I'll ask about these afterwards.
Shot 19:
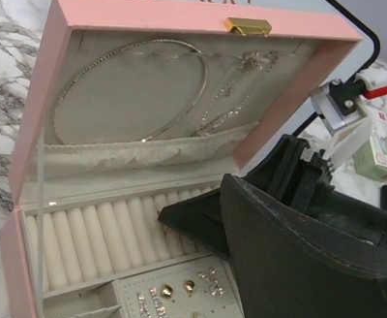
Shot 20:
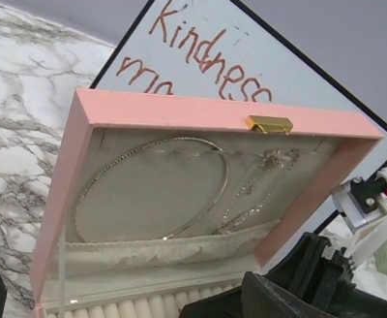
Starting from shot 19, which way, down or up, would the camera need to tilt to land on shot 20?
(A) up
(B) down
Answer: (A) up
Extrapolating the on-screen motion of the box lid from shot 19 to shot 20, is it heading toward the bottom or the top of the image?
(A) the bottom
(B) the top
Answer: (A) the bottom
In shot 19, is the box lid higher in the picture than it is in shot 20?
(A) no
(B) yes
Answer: (B) yes
